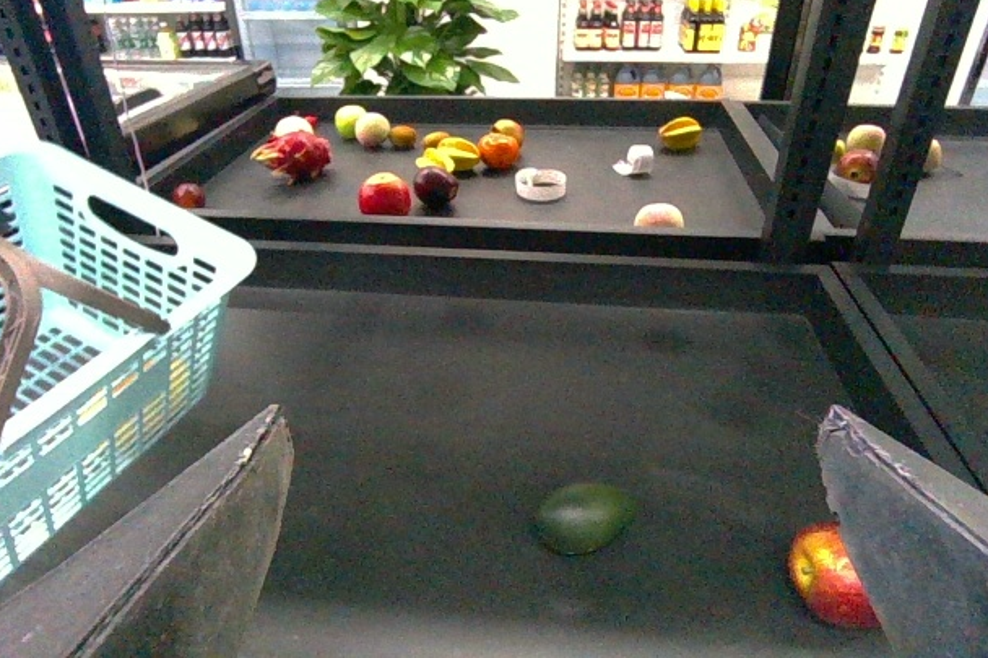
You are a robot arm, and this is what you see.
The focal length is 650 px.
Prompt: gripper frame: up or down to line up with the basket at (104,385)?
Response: Down

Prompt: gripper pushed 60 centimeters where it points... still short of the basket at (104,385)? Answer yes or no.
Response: No

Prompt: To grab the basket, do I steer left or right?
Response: left

